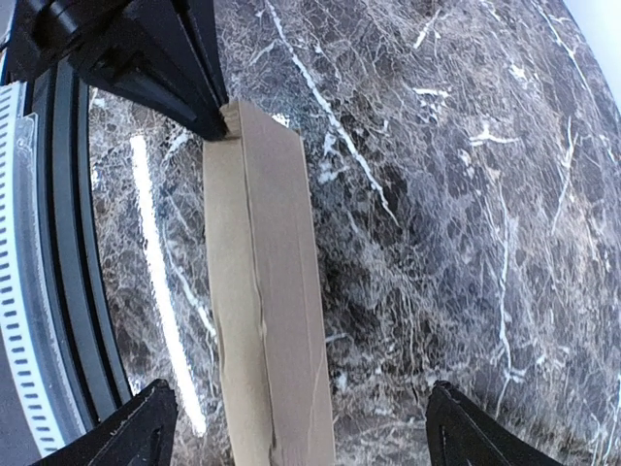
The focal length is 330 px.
estimated depth of point 50,344: 21 cm
camera-to-point 527,137 distance: 29 cm
true distance point 527,137 to point 337,301: 27 cm
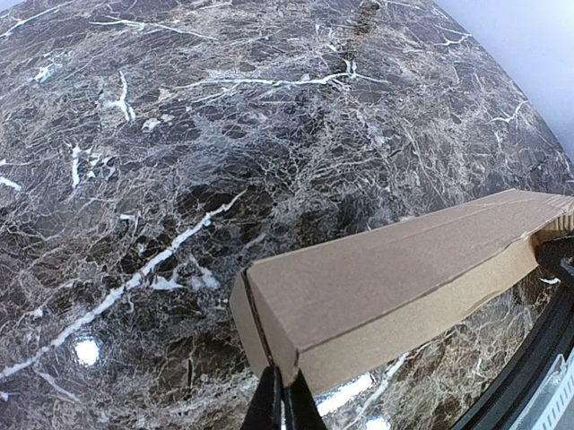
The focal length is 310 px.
estimated depth of point 142,107: 24 cm
camera-to-point 153,384 distance: 16 cm
true distance point 142,107 to point 153,384: 22 cm
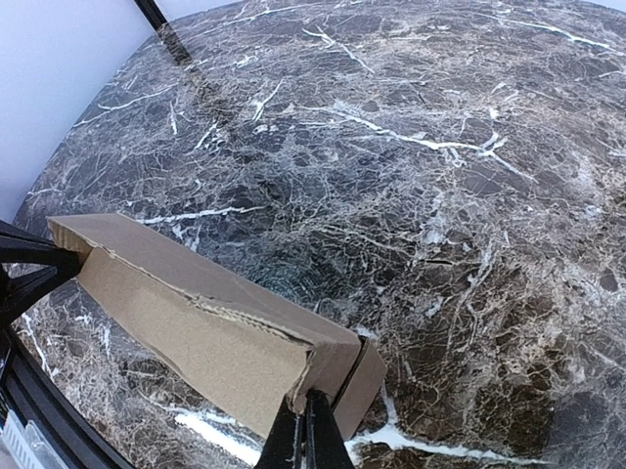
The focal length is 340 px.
estimated depth of point 432,229: 22 cm
camera-to-point 457,423 distance: 16 cm
true distance point 550,121 to point 446,23: 20 cm
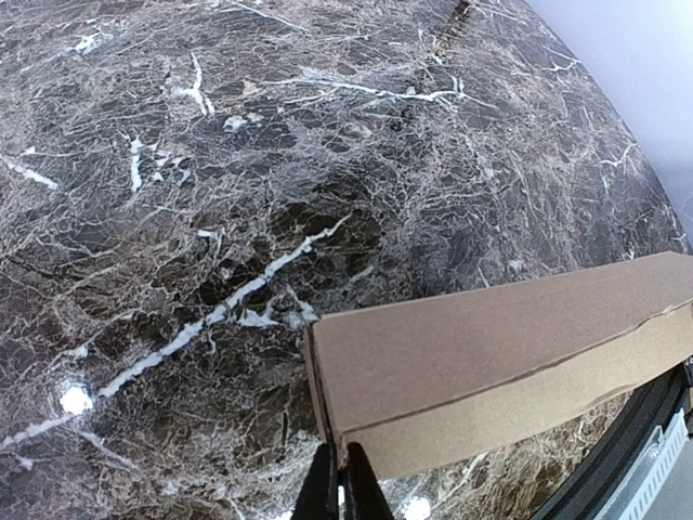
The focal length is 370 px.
estimated depth of point 315,127: 25 cm
camera-to-point 48,87 distance: 20 cm
true distance point 48,87 to point 397,102: 28 cm
